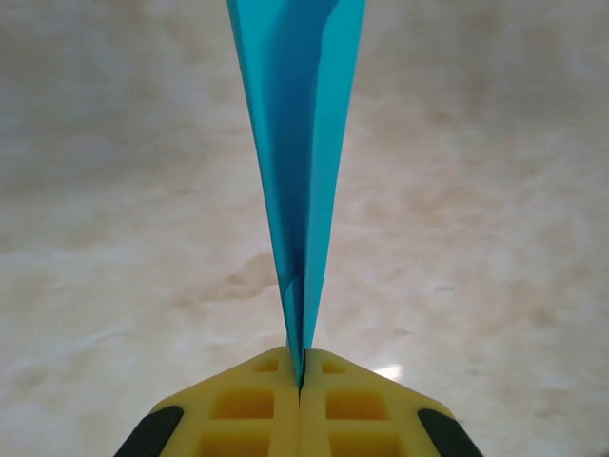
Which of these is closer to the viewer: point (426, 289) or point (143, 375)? Point (143, 375).
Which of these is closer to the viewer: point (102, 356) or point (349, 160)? Point (102, 356).
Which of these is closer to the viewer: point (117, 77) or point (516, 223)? Point (117, 77).
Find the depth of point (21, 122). 22.8 cm.
